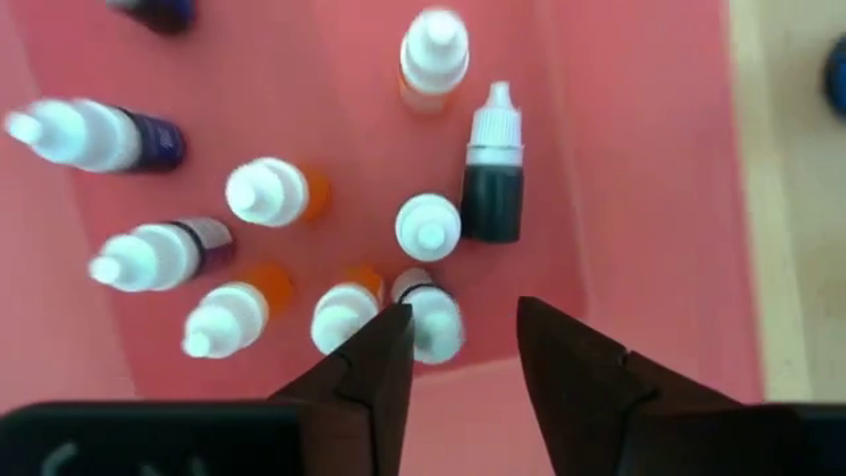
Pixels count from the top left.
The lateral move that lines the hand up with the small orange bottle near column 348, row 306 is 3.1 cm left.
Seen from the hand camera, aiming at the white cap near column 427, row 226 calls for a shift up.
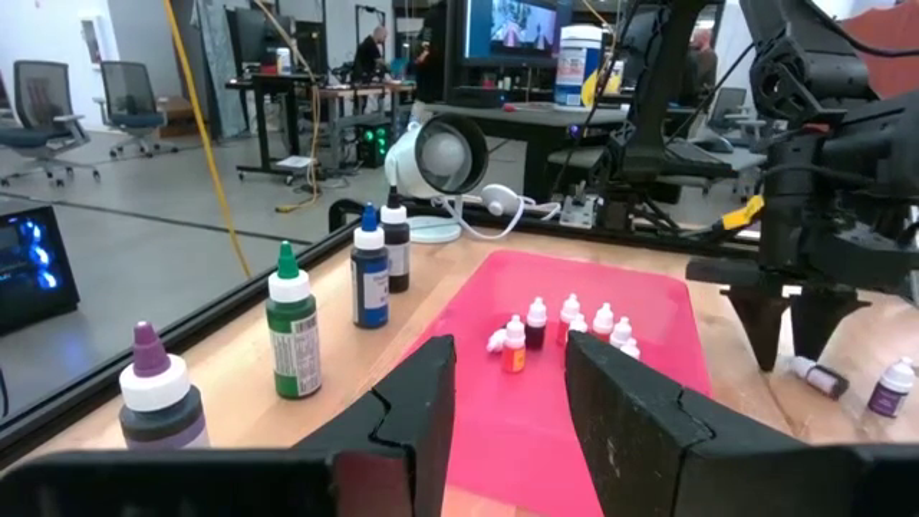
The lateral move that lines the hand up with the red tray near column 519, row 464 is 2.1 cm right.
Seen from the hand camera, aiming at the red tray calls for a shift down.
